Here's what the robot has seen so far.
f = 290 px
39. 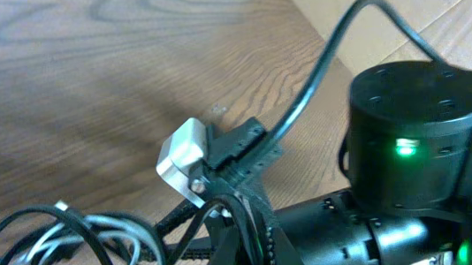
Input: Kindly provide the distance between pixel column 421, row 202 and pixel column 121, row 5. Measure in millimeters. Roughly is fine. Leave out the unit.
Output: 494
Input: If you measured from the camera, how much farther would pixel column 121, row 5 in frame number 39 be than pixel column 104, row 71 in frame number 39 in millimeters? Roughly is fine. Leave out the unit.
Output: 71
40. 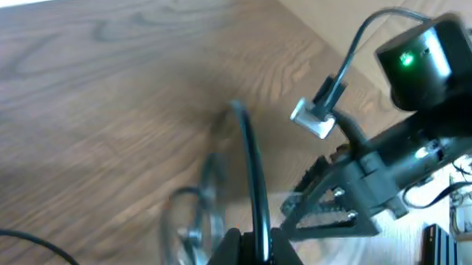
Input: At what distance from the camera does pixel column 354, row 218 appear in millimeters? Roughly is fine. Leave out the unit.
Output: 227
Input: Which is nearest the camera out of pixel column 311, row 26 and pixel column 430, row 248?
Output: pixel column 430, row 248
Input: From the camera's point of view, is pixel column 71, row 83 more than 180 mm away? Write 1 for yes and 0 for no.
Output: 1
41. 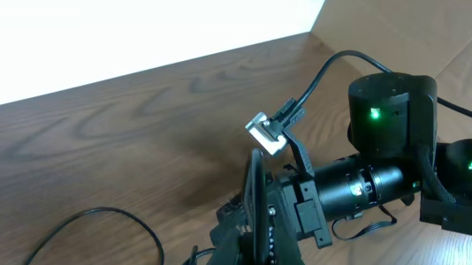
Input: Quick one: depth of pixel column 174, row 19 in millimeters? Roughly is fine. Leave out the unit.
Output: 586
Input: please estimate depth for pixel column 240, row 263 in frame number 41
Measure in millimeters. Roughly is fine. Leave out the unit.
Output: 77
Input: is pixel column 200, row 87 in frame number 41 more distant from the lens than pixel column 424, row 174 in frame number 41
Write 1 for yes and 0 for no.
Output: 1
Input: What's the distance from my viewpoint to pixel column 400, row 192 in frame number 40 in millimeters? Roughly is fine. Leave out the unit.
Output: 232
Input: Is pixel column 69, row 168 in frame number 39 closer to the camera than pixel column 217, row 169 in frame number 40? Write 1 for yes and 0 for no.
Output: 1
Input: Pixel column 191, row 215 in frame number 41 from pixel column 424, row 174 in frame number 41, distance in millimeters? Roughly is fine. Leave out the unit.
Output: 324
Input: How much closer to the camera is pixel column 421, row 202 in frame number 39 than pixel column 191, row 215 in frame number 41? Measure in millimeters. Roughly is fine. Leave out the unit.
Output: 315
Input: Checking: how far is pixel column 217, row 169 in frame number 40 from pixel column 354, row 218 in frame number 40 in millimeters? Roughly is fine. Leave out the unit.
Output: 216
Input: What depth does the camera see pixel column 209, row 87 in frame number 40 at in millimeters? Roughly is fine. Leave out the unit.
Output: 493
